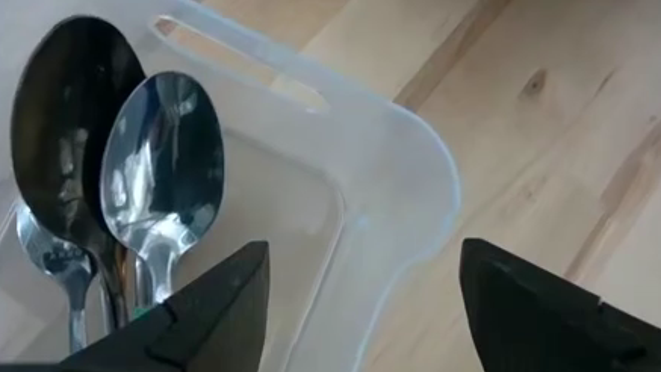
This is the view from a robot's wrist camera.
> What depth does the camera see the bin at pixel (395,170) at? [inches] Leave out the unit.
8.5
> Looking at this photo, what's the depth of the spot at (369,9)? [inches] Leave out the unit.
8.5
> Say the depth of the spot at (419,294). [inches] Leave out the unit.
8.5
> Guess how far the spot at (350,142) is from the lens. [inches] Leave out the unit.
8.3
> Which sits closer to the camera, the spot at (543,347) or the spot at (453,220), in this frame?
spot at (543,347)
